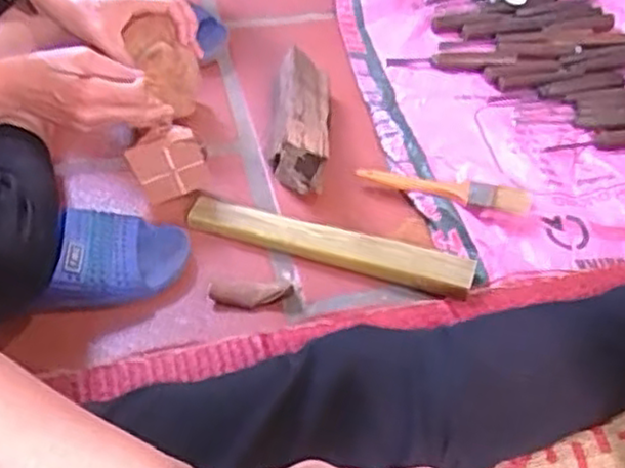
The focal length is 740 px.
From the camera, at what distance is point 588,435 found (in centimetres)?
56.2

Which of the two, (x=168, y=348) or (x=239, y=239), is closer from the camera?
(x=168, y=348)

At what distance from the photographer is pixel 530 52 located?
93.5cm

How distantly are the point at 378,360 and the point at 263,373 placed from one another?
0.08 metres

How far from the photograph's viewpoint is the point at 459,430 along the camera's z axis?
1.581 feet

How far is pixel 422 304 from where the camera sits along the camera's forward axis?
2.193ft

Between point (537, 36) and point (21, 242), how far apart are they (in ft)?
2.27

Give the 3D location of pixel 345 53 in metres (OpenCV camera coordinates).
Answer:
(0.042, -0.225, 0.940)

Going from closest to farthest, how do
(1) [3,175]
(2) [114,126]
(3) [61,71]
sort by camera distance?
(1) [3,175] → (3) [61,71] → (2) [114,126]

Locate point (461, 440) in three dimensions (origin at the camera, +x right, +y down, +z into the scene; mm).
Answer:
(99, 139, 482)

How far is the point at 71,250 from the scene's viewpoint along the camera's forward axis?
0.64m

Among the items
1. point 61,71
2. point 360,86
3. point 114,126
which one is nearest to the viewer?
point 61,71

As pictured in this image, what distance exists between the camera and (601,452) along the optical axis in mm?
556

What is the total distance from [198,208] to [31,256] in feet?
0.64

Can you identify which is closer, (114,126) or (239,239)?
(239,239)

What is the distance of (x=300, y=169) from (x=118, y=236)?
7.55 inches

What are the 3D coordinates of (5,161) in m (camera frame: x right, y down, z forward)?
(-0.256, -0.059, 0.629)

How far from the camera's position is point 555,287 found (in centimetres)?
67.2

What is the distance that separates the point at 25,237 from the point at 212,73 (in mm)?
404

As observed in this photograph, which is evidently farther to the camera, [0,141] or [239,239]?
[239,239]

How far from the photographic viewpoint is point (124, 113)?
0.69 metres

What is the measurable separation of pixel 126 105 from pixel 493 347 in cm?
39.3

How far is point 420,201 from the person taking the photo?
0.75 metres
